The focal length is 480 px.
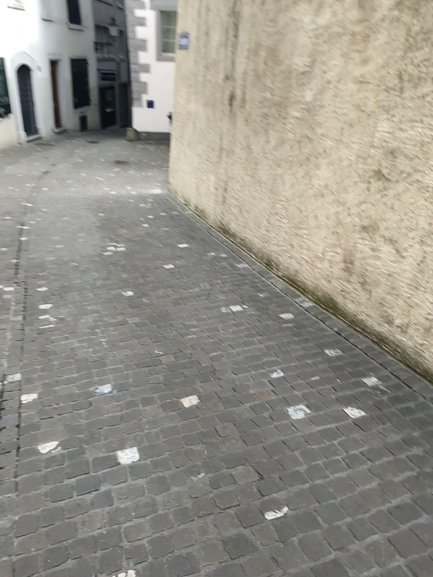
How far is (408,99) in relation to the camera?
2570 millimetres

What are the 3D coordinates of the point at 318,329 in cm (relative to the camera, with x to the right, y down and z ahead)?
(72, 33, 338)

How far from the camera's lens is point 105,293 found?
422 cm

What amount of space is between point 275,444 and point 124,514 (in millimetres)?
742

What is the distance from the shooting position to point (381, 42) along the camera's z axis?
2768 mm

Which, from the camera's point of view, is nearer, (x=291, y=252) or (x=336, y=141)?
(x=336, y=141)

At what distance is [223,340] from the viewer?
3295 mm

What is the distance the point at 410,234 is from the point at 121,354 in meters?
1.90

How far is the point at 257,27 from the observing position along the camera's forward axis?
14.8 feet

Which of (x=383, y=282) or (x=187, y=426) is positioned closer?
(x=187, y=426)

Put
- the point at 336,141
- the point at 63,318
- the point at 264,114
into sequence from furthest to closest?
the point at 264,114 → the point at 63,318 → the point at 336,141

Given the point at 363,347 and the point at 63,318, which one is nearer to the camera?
the point at 363,347

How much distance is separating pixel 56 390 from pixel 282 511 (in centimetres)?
150

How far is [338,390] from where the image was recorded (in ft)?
8.63

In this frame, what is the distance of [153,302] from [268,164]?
1.67 metres

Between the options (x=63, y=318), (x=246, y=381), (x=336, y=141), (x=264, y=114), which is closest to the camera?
(x=246, y=381)

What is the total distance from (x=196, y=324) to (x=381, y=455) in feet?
5.74

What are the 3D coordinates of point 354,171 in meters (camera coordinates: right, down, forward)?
(0.91, -0.73, 3.13)

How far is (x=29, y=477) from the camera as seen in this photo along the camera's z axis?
2.06 metres

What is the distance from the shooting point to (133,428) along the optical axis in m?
2.38

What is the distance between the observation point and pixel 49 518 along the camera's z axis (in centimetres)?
185

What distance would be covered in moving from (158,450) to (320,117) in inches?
102

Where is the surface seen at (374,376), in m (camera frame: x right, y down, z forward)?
(0.91, 0.54, 2.74)
